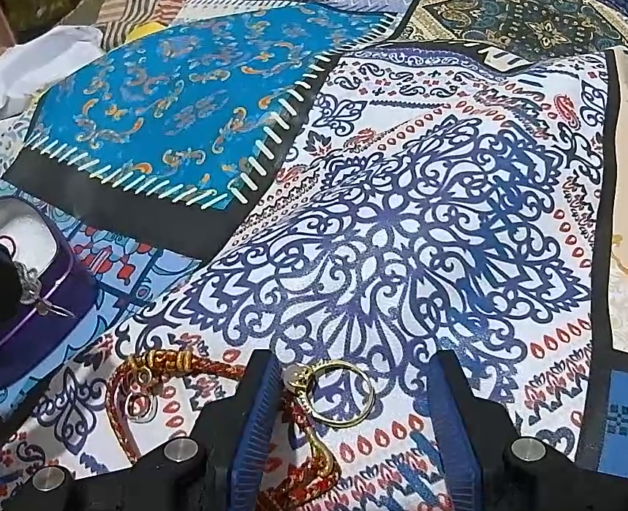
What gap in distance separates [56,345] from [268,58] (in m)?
0.220

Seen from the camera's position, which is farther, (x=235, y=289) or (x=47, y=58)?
(x=47, y=58)

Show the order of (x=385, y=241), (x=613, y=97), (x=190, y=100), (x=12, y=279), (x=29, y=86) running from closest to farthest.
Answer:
(x=12, y=279) → (x=385, y=241) → (x=613, y=97) → (x=190, y=100) → (x=29, y=86)

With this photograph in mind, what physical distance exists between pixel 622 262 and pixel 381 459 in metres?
0.110

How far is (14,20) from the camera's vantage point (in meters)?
1.298

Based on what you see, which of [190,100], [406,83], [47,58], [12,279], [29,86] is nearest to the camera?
[12,279]

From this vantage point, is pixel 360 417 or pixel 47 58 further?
pixel 47 58

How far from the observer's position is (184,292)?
147 mm

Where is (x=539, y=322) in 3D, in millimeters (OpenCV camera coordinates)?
(67, 20, 121)

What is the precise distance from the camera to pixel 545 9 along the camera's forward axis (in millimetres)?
315

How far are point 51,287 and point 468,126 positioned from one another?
0.187 m

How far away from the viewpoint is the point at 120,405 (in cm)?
12.8

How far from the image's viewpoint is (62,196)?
0.247 m

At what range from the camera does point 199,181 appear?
23.7 cm

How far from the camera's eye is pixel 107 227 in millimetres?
231

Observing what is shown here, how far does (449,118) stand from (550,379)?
0.121 metres

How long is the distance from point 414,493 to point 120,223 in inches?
7.81

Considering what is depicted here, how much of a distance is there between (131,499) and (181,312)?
82 millimetres

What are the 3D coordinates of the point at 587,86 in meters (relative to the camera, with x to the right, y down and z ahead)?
(0.128, -0.080, 0.174)

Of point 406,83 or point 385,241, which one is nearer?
point 385,241

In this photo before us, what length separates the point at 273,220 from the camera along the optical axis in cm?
19.8

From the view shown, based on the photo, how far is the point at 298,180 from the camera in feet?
0.703

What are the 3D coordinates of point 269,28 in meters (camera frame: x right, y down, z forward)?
(-0.039, -0.186, 0.340)
